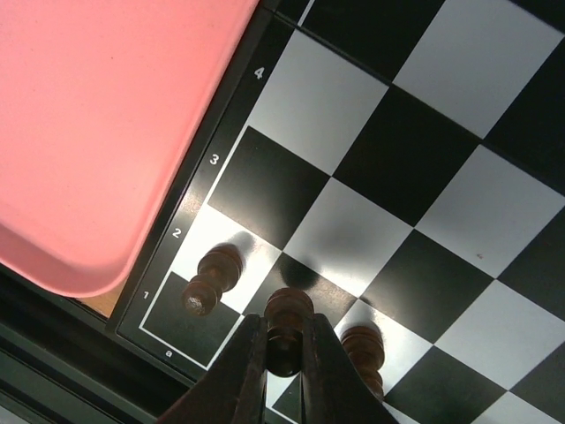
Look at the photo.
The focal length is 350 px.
Okay, the spot at pixel 486,78 versus the spot at pixel 27,40: which one's closer to the camera?
Answer:
The spot at pixel 486,78
Say the depth of the spot at pixel 497,25. No need to be exact.
Answer:
Around 9 centimeters
Tell me the distance from the camera to the spot at pixel 244,185. No need to be exact.
Answer:
Around 12 centimeters
What's the depth to the spot at pixel 452,387? No need to be exact.
Answer:
Around 13 centimeters
From this vantage point, how far off is the spot at pixel 387,275? No need to be exact.
Answer:
Around 12 centimeters
Estimate the camera's range to the spot at pixel 294,100. No need to be exact.
Answer:
Around 11 centimeters
Between the spot at pixel 294,100 and the spot at pixel 244,185, how far is it? No need to be exact.
Answer:
Around 3 centimeters
